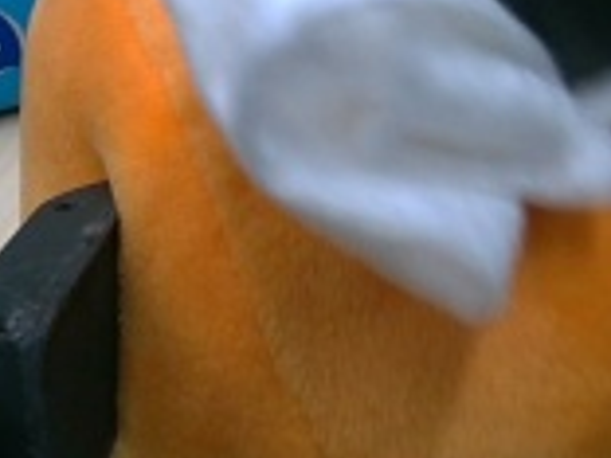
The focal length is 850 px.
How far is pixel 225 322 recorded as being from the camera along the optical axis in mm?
76

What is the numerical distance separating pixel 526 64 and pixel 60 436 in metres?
0.047

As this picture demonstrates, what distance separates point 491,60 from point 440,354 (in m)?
0.029

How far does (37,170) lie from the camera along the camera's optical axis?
0.097m

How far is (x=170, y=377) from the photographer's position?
0.262 feet

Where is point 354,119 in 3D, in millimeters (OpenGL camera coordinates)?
(4, 8, -61)

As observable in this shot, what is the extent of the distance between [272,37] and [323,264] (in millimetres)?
24

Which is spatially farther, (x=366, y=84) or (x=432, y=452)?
(x=432, y=452)

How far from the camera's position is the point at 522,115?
6.5 cm

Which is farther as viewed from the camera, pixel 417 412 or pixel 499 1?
pixel 417 412

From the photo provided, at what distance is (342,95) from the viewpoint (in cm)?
5.9

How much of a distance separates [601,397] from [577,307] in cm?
1.0

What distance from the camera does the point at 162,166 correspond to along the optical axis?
0.077 meters

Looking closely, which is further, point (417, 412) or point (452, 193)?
point (417, 412)

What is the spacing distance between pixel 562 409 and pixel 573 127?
3.5 centimetres

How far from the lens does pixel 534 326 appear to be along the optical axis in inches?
3.53

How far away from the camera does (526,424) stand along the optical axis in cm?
9.0

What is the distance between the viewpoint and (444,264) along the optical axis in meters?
0.058

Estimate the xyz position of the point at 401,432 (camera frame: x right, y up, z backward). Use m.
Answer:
(0.009, -0.019, -0.082)

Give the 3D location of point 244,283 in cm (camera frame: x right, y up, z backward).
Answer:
(-0.5, -0.5, -7.5)
